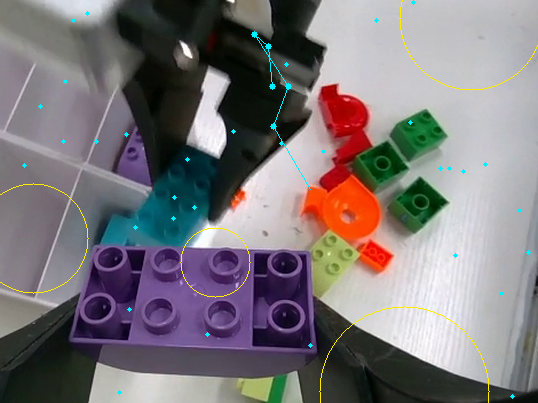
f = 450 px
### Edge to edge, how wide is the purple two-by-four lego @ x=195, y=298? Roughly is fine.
36 mm

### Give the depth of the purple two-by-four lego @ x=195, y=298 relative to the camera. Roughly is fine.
119 mm

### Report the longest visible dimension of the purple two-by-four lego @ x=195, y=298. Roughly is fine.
63 mm

